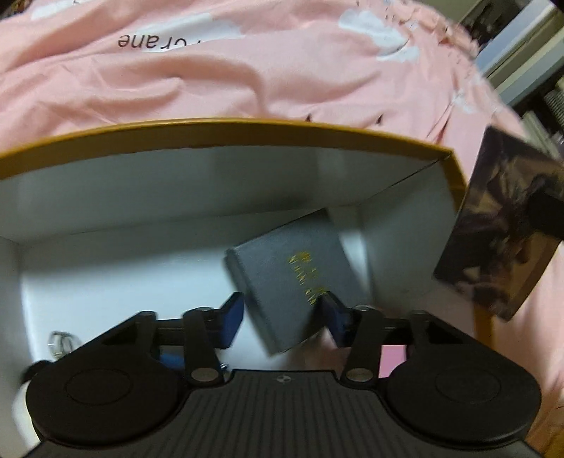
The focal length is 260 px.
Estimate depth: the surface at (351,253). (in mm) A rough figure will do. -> ~211 mm
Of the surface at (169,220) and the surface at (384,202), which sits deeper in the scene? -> the surface at (384,202)
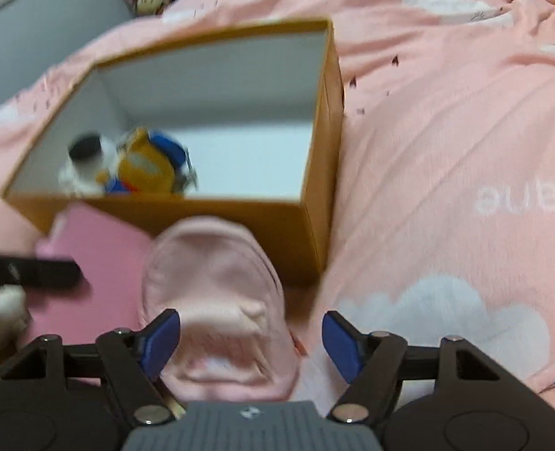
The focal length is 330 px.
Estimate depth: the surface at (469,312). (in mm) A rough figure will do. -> ~123 mm
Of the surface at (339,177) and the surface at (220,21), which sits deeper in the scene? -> the surface at (220,21)
